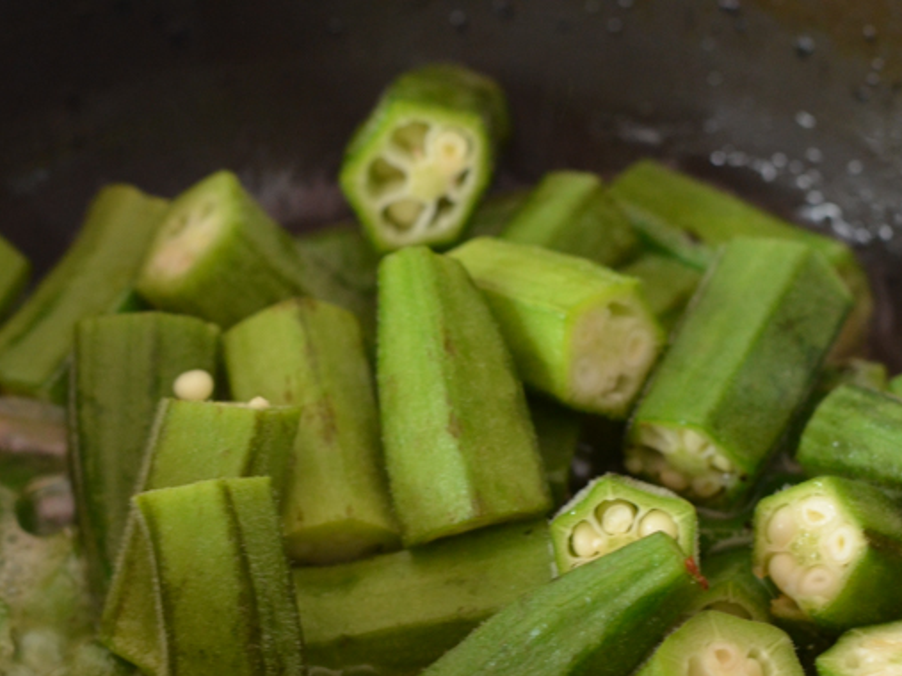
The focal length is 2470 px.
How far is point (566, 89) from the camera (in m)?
0.355
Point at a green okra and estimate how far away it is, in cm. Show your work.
Pixel: (449, 404)
Edge pixels: (417, 248), (477, 529)
Size in the image = sqrt((477 - 417)^2 + (529 - 248)^2) = 287 px
True size ≈ 3.5 cm
Distance from the camera = focal length * true size / size in the image = 2470 * 3.5 / 287 = 30.1 cm
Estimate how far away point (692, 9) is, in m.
0.342
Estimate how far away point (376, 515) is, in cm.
30.0
